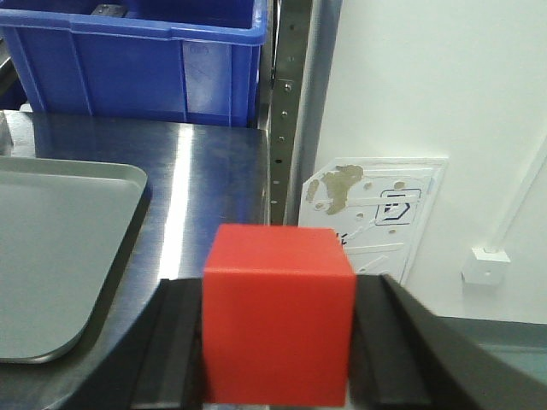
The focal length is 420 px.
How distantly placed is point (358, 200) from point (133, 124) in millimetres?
526

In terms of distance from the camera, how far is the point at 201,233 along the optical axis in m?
0.41

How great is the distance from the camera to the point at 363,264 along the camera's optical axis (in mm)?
1035

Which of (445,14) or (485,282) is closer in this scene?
(445,14)

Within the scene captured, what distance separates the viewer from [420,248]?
104.8 centimetres

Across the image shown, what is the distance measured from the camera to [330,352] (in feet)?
0.30

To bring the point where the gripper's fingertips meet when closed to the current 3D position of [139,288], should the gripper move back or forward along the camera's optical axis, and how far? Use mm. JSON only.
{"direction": "forward", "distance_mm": 228}

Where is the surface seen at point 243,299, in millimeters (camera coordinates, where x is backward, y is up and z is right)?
(-88, -23, -7)

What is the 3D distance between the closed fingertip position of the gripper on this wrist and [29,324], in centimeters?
26.9

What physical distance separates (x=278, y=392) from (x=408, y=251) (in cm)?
100.8

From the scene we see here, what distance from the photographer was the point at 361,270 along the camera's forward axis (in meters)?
1.04

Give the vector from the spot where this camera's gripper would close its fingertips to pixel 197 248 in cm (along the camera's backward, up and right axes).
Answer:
(-27.2, -2.4, -7.3)

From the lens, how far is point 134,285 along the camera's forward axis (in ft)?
1.15

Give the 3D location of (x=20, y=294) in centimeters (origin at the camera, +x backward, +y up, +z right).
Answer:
(-32.9, -8.1, -19.9)

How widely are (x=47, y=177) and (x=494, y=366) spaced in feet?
1.55

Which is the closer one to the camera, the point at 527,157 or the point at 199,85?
the point at 199,85

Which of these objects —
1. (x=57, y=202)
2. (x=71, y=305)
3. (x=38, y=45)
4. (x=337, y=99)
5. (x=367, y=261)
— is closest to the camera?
(x=71, y=305)

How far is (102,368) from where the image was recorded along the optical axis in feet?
0.26

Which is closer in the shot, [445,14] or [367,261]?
[445,14]

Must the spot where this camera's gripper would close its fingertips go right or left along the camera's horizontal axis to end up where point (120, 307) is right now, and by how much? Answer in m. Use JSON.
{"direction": "left", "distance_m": 0.121}

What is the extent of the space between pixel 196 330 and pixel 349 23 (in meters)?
0.71

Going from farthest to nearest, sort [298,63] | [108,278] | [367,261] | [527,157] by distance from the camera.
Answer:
[367,261] → [527,157] → [298,63] → [108,278]

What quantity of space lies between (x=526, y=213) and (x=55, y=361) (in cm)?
101.2

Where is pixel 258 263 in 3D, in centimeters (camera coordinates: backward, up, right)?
(-9.1, -1.6, -0.4)

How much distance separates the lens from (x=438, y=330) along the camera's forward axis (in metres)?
0.09

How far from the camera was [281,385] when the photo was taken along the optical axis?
0.09 meters

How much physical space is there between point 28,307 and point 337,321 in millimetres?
311
